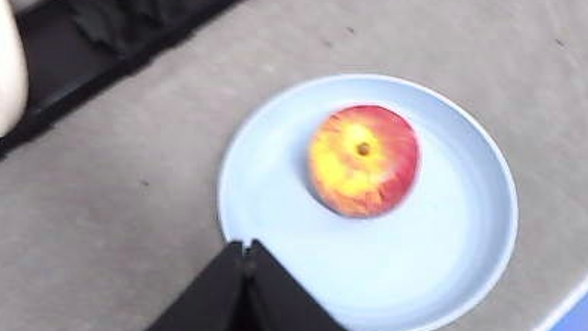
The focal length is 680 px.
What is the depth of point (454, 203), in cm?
47.7
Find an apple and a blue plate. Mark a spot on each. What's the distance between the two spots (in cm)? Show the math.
Apple: pixel (364, 152), depth ≈ 45.3 cm
Blue plate: pixel (394, 274), depth ≈ 45.5 cm
Gap in the image plane ≈ 8.4 cm
Depth gap = 45.5 - 45.3 = 0.2 cm
Distance = √(gap in the image plane² + depth gap²) = √(8.4² + 0.2²) = 8.4 cm
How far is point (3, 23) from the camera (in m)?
0.423
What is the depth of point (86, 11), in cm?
58.4
